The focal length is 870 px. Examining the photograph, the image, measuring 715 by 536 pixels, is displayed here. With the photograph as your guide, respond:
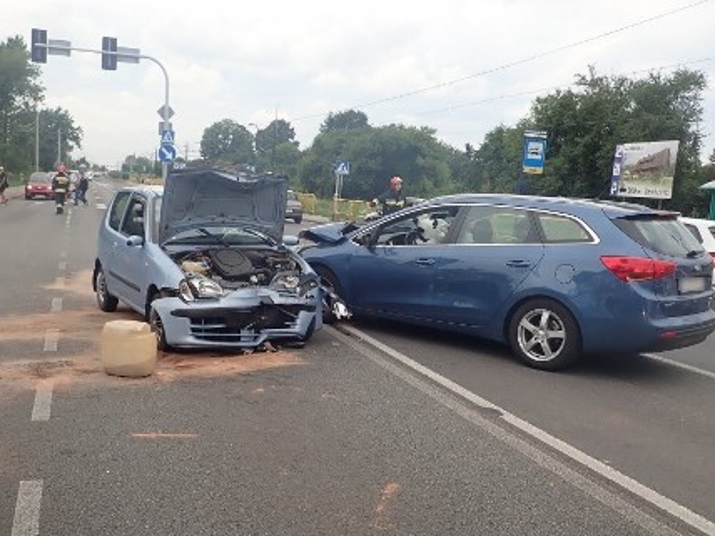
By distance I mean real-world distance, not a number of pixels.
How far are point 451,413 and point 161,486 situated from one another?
2.57 meters

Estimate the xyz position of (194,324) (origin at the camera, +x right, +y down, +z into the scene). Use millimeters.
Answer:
(-1518, 530, 8040)

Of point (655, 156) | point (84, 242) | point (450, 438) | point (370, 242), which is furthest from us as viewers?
point (655, 156)

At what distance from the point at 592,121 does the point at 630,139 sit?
1712 millimetres

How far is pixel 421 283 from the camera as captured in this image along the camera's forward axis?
9.29 metres

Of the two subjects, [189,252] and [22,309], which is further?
[22,309]

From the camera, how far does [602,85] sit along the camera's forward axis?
3802 cm

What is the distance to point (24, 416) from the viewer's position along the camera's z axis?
19.5 ft

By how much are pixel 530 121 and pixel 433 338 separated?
3838 cm

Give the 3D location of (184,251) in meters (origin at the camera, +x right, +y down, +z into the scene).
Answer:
(-1.76, -0.17, 8.82)

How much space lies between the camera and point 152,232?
364 inches

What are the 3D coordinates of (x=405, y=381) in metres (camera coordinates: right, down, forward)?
(0.41, 0.98, 7.51)

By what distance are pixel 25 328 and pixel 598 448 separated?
246 inches

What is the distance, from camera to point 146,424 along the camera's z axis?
5.87m

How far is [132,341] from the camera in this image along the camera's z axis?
714 centimetres

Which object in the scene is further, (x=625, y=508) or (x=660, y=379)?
(x=660, y=379)

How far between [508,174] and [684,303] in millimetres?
43581

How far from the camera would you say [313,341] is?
9152 mm

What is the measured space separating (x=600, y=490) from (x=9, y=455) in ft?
11.5

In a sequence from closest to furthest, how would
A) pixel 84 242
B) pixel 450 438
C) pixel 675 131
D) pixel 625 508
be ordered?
1. pixel 625 508
2. pixel 450 438
3. pixel 84 242
4. pixel 675 131

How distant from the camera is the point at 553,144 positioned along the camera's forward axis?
38482mm

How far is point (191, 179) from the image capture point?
30.5ft

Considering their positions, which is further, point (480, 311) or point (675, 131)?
point (675, 131)
